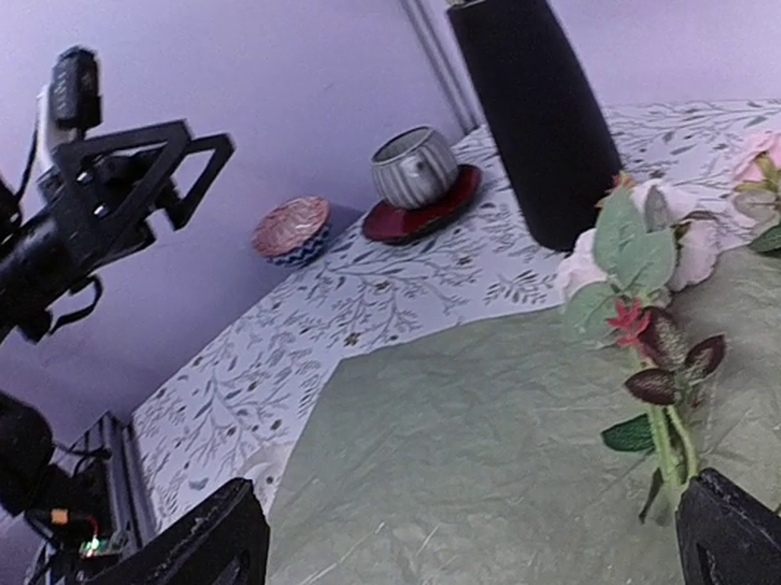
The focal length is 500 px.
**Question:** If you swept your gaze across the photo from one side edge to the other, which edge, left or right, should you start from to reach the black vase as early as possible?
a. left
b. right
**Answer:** b.

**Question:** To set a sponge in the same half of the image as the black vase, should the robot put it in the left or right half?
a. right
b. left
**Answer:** a.

